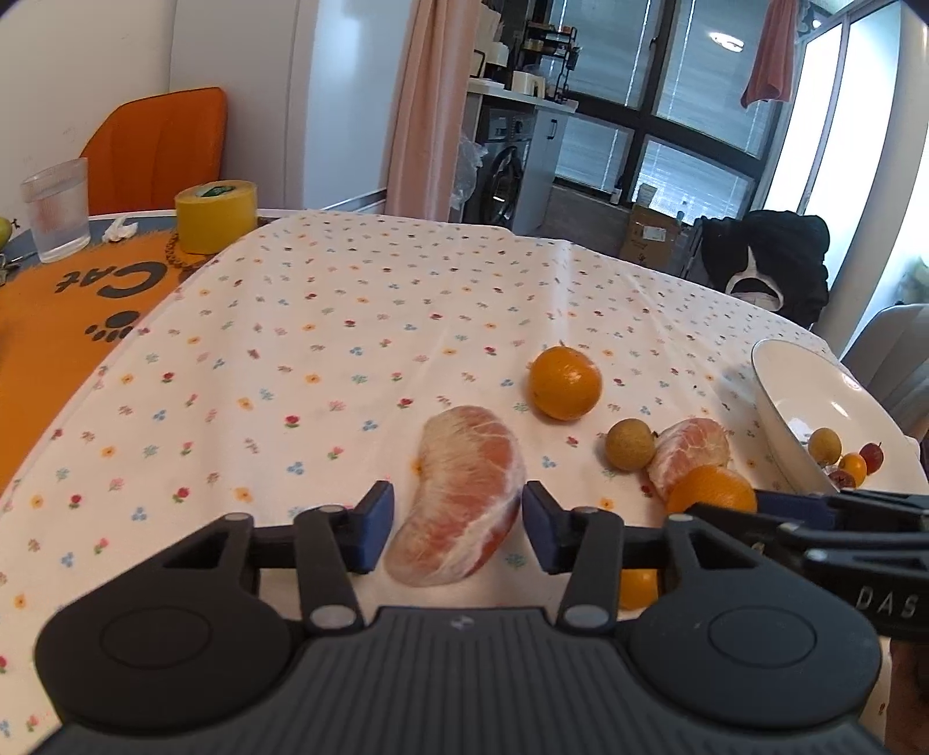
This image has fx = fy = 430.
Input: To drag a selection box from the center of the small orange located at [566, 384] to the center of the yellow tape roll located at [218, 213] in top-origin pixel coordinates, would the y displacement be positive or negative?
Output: negative
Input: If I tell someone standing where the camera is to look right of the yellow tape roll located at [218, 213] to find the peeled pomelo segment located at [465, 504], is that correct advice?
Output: yes
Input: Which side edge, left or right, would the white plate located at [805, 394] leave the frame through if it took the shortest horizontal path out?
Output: right
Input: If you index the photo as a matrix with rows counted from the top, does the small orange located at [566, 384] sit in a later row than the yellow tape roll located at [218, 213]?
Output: yes
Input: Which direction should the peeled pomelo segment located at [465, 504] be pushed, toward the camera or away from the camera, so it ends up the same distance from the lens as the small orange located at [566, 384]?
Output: away from the camera
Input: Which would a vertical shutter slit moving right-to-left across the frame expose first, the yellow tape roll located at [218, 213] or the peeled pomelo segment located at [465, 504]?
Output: the peeled pomelo segment
